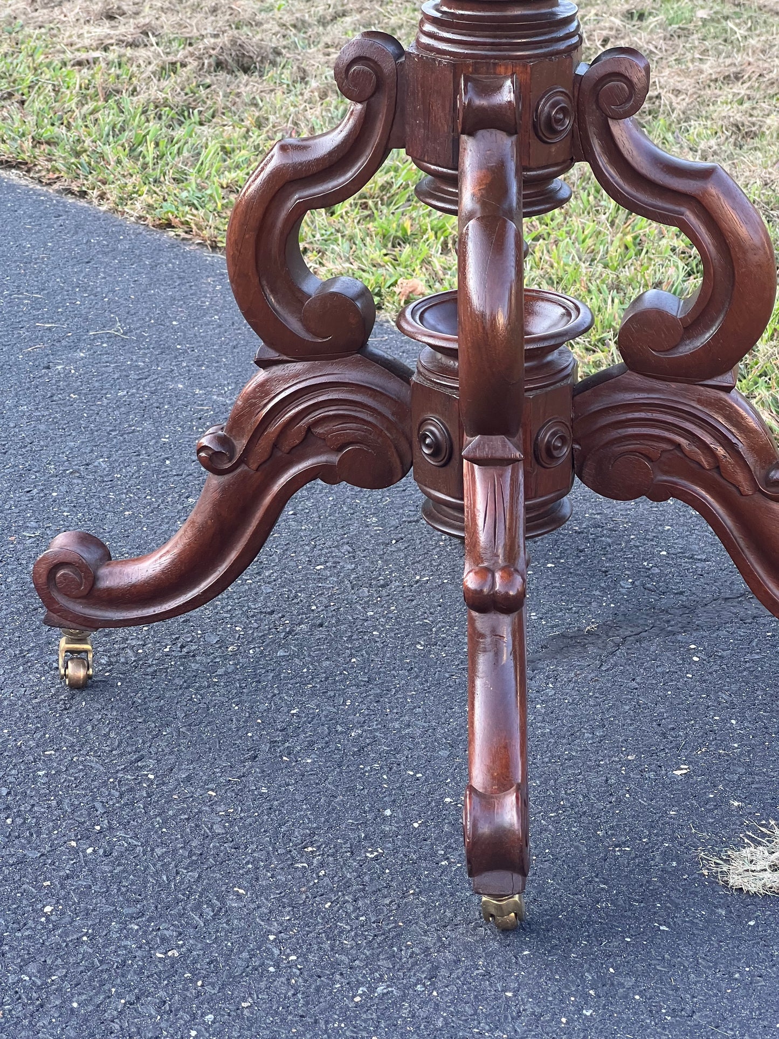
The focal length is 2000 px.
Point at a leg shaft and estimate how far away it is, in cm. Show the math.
Position in the image: (495, 487)
Edge pixels: (489, 82), (502, 924)
Apparent span = √((502 - 489)² + (924 - 82)²) = 842 px
Actual span ≈ 54.9 cm
Depth = focal length × actual span / apparent span = 2000 × 54.9 / 842 = 130.4 cm
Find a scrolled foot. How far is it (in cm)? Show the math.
Position in the image: (241, 493)
Edge pixels: (51, 624), (400, 377)
Apparent span = √((400 - 51)² + (624 - 377)²) = 428 px
Actual span ≈ 31.6 cm
Depth = focal length × actual span / apparent span = 2000 × 31.6 / 428 = 147.7 cm
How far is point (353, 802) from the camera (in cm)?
140.3
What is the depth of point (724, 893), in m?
1.316
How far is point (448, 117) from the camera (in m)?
1.350
